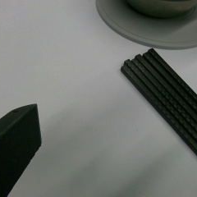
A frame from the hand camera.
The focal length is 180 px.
What's the camera's distance to the rods at [168, 102] in millimeters?
~146 mm
What distance separates point [0, 23] from the camera in millimeters?
~200 mm
What's the z-distance of point [177, 149] from the camera in millimeters?
~131 mm
What's the distance from my viewpoint to point [31, 46] in millimeters?
~182 mm
